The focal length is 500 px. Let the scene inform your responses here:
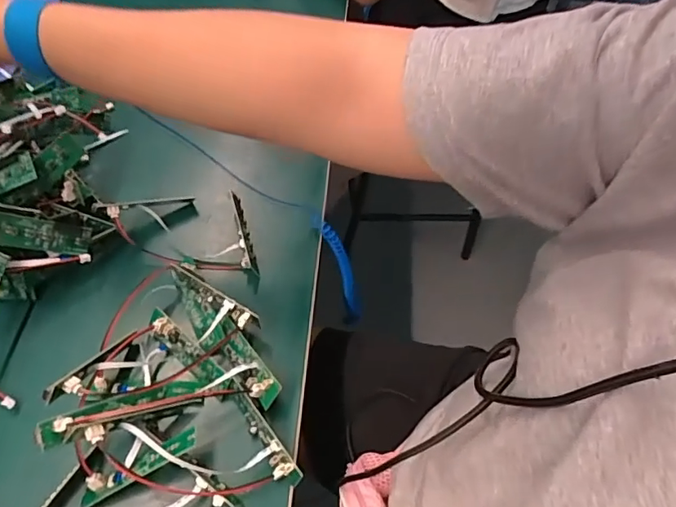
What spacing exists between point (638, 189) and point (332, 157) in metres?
0.163

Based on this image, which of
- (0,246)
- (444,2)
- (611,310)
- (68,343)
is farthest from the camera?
(444,2)

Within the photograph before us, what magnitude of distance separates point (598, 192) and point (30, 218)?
0.364 metres

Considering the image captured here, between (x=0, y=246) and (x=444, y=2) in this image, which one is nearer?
(x=0, y=246)

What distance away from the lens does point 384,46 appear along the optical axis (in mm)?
278

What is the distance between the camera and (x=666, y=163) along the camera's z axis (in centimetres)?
22.6

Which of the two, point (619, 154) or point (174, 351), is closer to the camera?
point (619, 154)

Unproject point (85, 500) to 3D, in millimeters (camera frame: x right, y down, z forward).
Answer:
(-160, 156, 311)

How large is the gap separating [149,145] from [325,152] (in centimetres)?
25.0

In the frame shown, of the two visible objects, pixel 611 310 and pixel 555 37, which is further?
pixel 611 310

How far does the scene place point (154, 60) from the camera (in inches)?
11.49

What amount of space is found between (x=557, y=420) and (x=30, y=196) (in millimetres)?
392

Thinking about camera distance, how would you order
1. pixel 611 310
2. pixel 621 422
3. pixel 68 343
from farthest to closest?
pixel 68 343 > pixel 611 310 > pixel 621 422

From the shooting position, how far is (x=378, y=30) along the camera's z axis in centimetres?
28.4

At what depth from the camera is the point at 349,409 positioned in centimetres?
49.0

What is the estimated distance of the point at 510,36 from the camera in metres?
0.248

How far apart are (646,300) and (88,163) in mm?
456

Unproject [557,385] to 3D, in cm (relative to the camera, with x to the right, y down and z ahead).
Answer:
(11.2, 6.7, 26.3)

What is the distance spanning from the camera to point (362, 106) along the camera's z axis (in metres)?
0.285

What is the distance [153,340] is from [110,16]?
227mm

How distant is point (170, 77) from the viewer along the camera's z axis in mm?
296

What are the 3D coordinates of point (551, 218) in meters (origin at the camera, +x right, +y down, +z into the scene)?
(0.123, -0.020, 0.297)

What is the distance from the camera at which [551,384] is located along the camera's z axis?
0.874 feet
